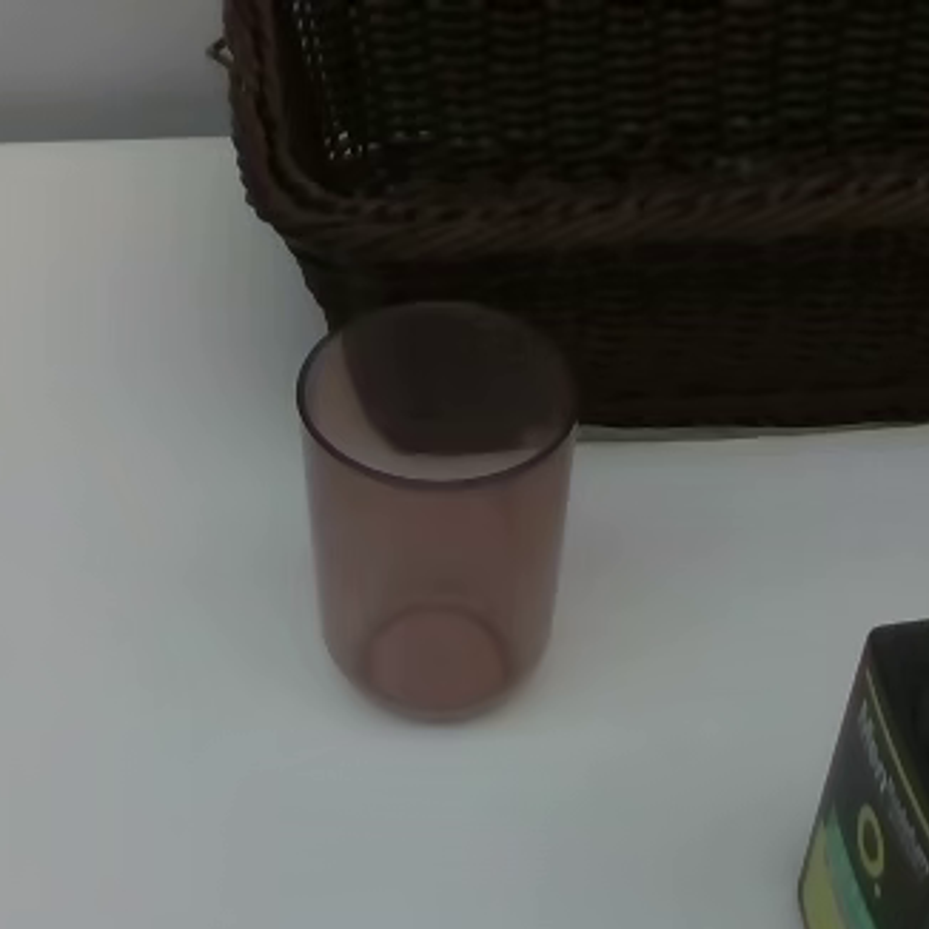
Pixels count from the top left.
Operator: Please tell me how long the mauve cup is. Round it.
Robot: 11cm.
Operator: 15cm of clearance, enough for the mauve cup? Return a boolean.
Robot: True
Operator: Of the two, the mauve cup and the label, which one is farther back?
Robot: The mauve cup.
